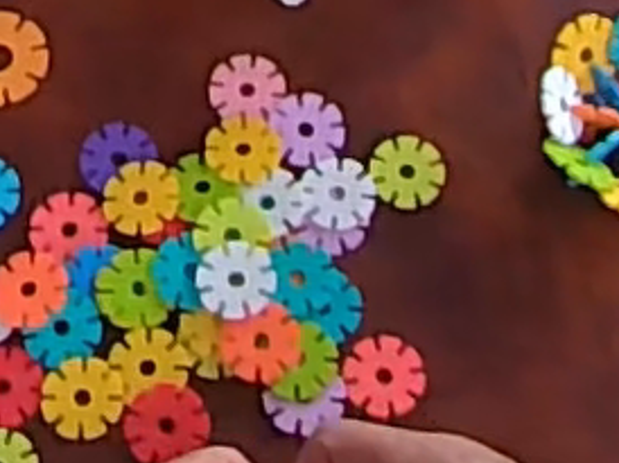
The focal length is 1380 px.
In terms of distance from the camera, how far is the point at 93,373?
1.766 ft

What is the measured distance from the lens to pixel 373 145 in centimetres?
57.6

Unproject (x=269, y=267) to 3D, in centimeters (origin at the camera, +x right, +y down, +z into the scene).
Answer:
(-1.6, 1.4, 54.8)

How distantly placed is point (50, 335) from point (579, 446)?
0.211m

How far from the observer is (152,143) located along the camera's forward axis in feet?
1.876

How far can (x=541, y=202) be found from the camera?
1.861 feet

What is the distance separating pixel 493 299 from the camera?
55.8 cm

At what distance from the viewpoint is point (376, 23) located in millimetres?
599

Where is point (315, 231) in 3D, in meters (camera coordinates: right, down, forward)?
(0.002, 0.000, 0.559)

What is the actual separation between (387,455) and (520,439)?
0.345 ft

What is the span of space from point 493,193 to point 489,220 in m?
0.012

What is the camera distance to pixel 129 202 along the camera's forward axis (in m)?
0.560

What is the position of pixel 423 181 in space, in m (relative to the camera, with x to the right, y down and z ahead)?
(0.047, -0.021, 0.570)

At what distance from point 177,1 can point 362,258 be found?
14.0 centimetres

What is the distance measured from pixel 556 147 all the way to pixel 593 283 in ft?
0.201

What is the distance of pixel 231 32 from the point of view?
590 mm

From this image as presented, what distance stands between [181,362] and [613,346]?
0.173 metres

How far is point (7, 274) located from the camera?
550 millimetres
